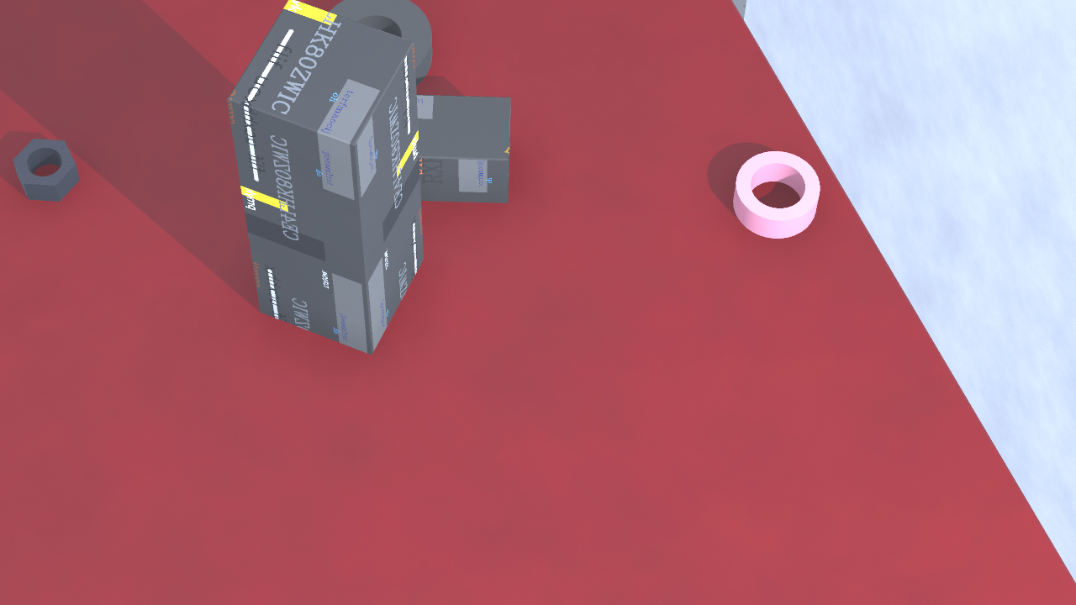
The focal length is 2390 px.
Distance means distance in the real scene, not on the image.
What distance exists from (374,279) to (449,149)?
111 mm

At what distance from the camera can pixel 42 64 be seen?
1.458 m

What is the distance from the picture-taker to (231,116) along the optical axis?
1204 mm

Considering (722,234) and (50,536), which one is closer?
(50,536)

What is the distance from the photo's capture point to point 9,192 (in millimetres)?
1409

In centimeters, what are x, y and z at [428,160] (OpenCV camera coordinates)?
(-6.3, -8.2, 137.4)

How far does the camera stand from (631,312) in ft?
4.505

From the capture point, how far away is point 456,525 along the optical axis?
1.300 meters

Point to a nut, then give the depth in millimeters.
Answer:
(39, 158), 1412 millimeters

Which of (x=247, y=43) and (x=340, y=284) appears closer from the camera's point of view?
(x=340, y=284)

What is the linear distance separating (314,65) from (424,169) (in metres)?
0.189

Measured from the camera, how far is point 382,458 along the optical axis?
132.1cm

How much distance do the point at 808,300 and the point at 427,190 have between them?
231 mm

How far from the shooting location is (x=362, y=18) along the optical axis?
1.457 metres

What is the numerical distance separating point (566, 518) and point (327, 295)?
0.180 m

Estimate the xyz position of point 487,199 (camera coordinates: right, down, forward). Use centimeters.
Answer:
(-2.9, -6.1, 140.7)

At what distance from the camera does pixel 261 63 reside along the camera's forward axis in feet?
3.949

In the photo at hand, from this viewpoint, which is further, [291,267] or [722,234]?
[722,234]
